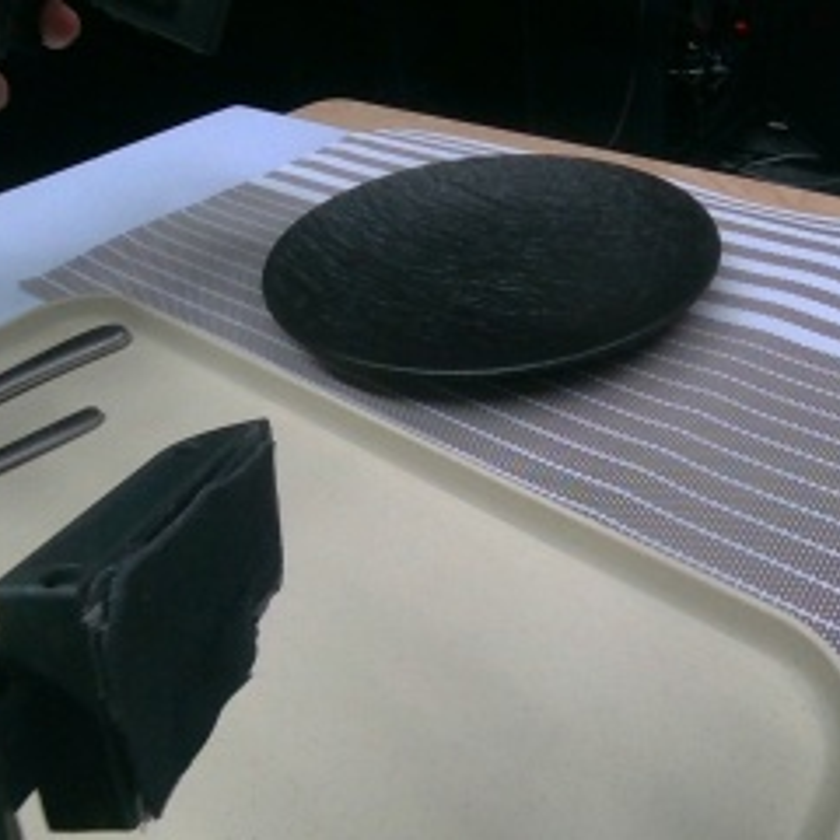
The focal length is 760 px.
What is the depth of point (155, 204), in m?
0.47
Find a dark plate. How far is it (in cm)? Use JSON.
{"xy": [484, 267], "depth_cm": 36.3}
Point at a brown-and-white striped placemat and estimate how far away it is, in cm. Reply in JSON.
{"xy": [754, 446], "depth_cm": 27.0}
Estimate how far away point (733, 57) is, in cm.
179.3
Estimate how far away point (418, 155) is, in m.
0.51
